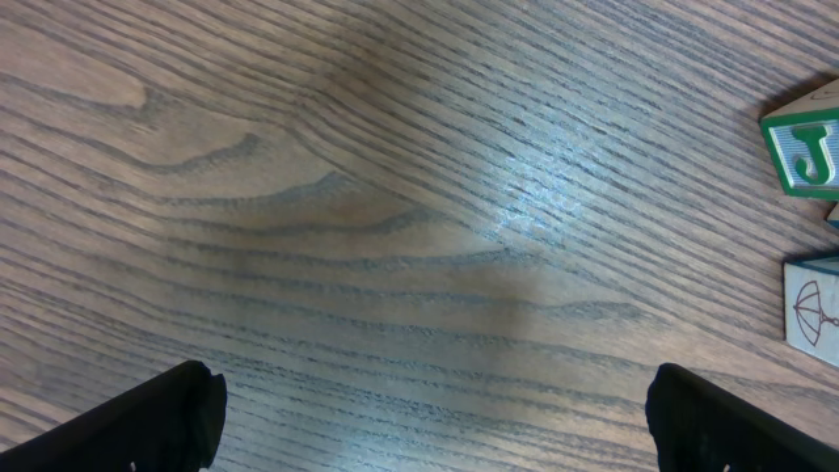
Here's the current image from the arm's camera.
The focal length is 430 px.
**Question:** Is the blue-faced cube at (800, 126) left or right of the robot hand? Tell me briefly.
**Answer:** From what I can see, right.

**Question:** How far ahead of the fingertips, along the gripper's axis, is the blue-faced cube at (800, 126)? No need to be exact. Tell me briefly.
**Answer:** Around 6 cm forward.

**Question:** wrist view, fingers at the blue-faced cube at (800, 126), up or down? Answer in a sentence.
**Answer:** Shift up, then it points at the blue-faced cube at (800, 126).

